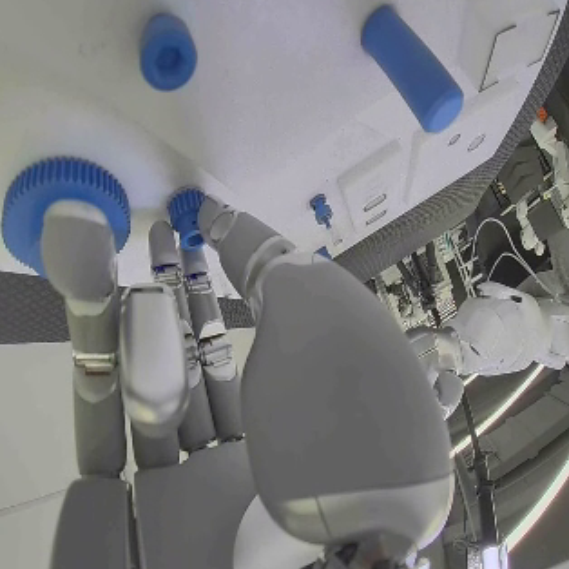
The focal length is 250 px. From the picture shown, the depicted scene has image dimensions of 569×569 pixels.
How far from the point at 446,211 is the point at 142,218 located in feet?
1.696

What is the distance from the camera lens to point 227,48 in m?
0.067

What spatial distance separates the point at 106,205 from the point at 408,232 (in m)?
0.465

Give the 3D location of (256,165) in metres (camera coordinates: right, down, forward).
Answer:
(-0.014, -0.050, 0.123)

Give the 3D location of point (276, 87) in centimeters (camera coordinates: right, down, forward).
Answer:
(-0.2, -6.5, 8.9)

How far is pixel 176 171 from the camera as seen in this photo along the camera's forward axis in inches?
4.25

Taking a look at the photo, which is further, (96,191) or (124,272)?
(124,272)

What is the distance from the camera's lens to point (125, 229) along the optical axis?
0.103 metres

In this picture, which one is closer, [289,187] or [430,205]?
[289,187]

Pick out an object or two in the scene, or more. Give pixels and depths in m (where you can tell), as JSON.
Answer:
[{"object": "smooth cylinder", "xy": [412, 64], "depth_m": 0.061}, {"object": "gear", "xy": [66, 194]}]

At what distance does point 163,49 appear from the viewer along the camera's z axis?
0.040m

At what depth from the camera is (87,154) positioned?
7.4 centimetres

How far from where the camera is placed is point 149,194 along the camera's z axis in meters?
0.111

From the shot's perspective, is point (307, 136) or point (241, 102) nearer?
point (241, 102)

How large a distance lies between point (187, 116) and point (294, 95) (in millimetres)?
46

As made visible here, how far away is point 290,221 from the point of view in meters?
0.205

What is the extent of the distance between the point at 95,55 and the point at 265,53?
5.7 cm

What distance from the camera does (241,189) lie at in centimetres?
13.4
